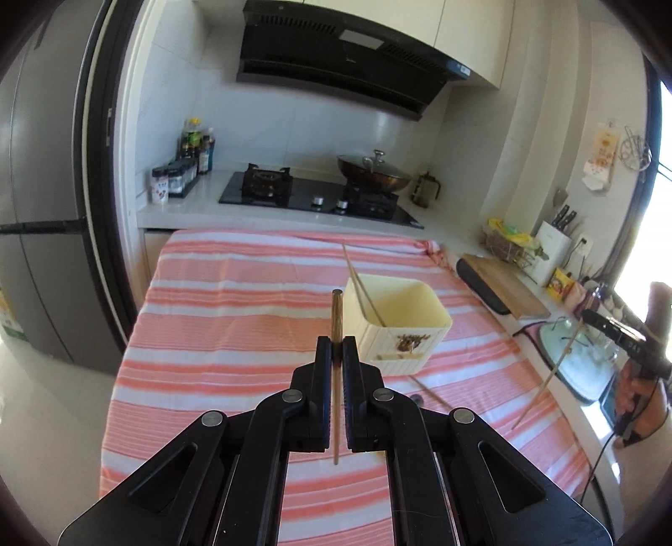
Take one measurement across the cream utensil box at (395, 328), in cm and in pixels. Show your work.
Physical size ≈ 17.6 cm
Opposite edges: (390, 375), (401, 278)
Apparent size = √((401 − 390)² + (375 − 278)²) = 98 px
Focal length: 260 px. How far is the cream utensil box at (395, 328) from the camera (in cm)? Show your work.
Depth = focal length × physical size ÷ apparent size = 260 × 17.6 ÷ 98 = 46.7 cm
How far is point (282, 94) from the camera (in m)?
0.964
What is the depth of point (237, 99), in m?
0.923
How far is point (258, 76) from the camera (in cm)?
81.7
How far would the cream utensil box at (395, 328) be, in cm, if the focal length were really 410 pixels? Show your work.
Depth = focal length × physical size ÷ apparent size = 410 × 17.6 ÷ 98 = 73.6 cm
